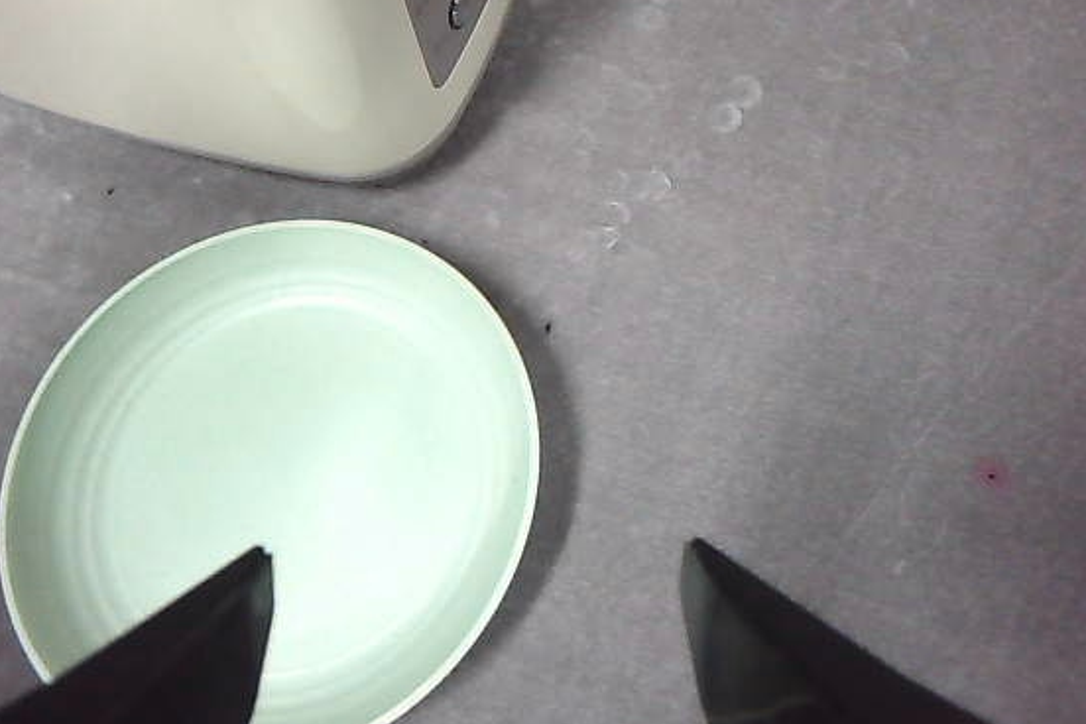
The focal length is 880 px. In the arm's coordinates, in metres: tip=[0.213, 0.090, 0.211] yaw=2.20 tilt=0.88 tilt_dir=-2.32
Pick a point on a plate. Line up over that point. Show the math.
Plate: pixel (300, 390)
Going straight down, the gripper lands at: (605, 718)
Error right in the picture ≈ -0.111 m
Error up in the picture ≈ 0.120 m
Picture right, in the arm's axes = (cos(yaw), sin(yaw)) = (cos(2.20), sin(2.20)) = (-0.589, 0.808)
Picture up, in the arm's axes = (-sin(yaw), cos(yaw)) = (-0.808, -0.589)
Move = error right · picture right + error up · picture up = -0.111 · (-0.589, 0.808) + 0.120 · (-0.808, -0.589) = (-0.032, -0.160) m
Goal = tip + move = (0.213, 0.090) + (-0.032, -0.160) = (0.181, -0.070) m
Length of the move = √((-0.032)² + (-0.160)²) = 0.163 m
Lined up to begin with (within 0.02 m)? 0.163 ≥ 0.02, so no
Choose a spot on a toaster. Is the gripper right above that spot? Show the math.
Toaster: pixel (305, 32)
Going straight down, the gripper lands at: (605, 718)
Error right in the picture ≈ -0.074 m
Error up in the picture ≈ 0.196 m
Picture right, in the arm's axes = (cos(yaw), sin(yaw)) = (cos(2.20), sin(2.20)) = (-0.589, 0.808)
Picture up, in the arm's axes = (-sin(yaw), cos(yaw)) = (-0.808, -0.589)
Move = error right · picture right + error up · picture up = -0.074 · (-0.589, 0.808) + 0.196 · (-0.808, -0.589) = (-0.115, -0.175) m
Goal = tip + move = (0.213, 0.090) + (-0.115, -0.175) = (0.098, -0.085) m
Length of the move = √((-0.115)² + (-0.175)²) = 0.209 m
Lined up (within 0.02 m)? 0.209 ≥ 0.02, so no
